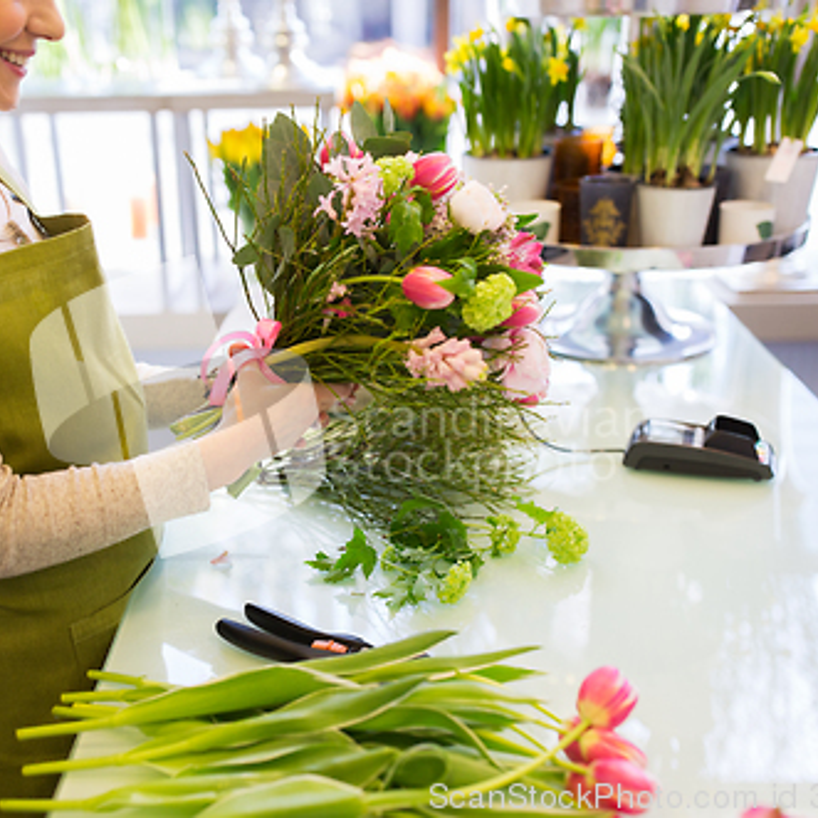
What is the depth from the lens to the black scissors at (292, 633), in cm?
78.5
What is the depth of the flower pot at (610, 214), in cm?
145.6
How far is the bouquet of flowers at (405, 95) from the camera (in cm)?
189.6
